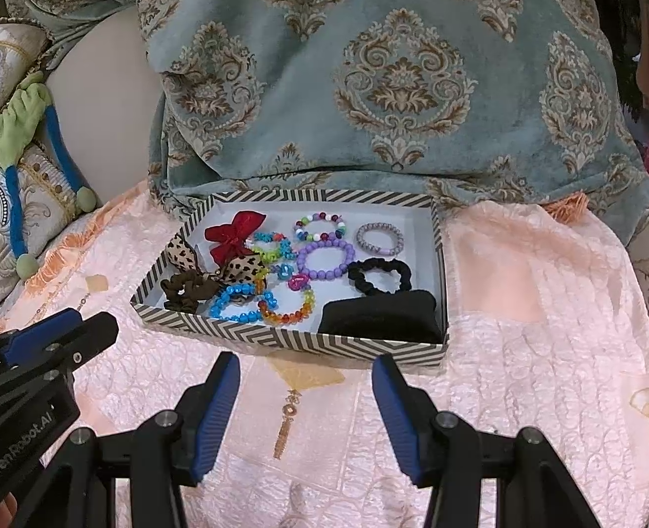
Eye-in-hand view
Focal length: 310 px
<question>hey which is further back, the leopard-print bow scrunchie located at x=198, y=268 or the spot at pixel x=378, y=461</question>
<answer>the leopard-print bow scrunchie located at x=198, y=268</answer>
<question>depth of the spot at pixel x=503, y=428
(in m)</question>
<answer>0.184 m</answer>
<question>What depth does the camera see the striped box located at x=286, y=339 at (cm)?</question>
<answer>25.3 cm</answer>
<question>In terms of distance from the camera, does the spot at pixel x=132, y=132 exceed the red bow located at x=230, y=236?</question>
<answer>yes</answer>
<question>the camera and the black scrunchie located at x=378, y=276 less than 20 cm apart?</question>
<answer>no</answer>
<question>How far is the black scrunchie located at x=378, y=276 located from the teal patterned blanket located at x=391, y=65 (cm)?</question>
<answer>31.2 cm</answer>
